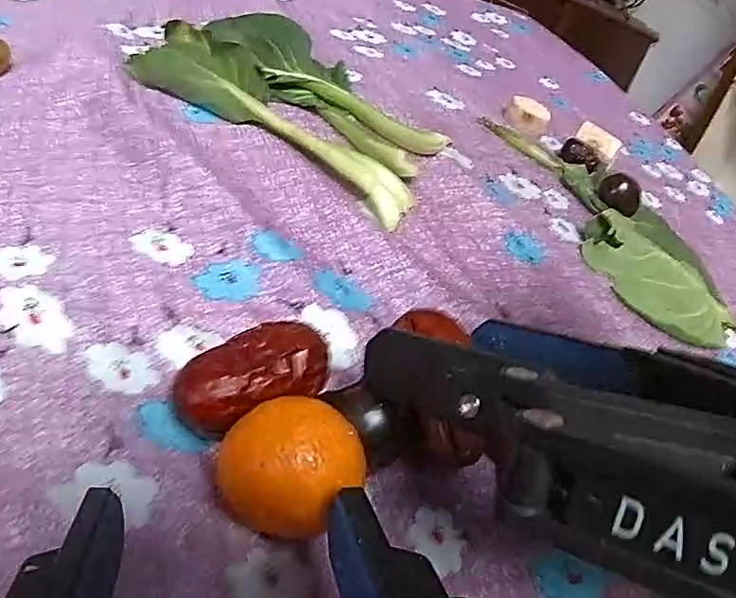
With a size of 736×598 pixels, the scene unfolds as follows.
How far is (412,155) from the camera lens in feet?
0.971

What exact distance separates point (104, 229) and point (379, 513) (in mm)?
134

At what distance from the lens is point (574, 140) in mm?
361

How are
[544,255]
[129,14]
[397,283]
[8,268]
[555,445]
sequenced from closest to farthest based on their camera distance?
[555,445], [8,268], [397,283], [544,255], [129,14]

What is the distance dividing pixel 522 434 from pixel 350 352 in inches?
3.98

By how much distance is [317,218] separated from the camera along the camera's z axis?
0.227 meters

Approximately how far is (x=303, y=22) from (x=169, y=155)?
0.789 feet

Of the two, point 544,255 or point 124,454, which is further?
point 544,255

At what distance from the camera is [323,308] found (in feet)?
0.641

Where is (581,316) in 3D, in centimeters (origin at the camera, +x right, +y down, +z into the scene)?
(9.6, 0.6, 24.9)

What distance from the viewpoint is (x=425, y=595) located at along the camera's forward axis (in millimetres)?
81

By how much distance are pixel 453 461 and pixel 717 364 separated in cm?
8.7

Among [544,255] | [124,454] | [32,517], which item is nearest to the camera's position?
[32,517]

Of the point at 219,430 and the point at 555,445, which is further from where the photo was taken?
the point at 219,430

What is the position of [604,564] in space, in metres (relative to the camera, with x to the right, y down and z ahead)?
(0.038, 0.038, 0.077)

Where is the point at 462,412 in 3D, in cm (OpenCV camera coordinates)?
(2.1, 2.4, 12.7)

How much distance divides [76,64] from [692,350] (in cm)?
35.9

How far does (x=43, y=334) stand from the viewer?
0.153 meters

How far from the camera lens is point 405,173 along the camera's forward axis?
26.6 cm

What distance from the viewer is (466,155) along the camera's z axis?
321 mm

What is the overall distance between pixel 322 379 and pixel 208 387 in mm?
32

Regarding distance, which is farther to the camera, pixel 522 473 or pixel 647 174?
pixel 647 174

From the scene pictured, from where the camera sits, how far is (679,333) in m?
0.271
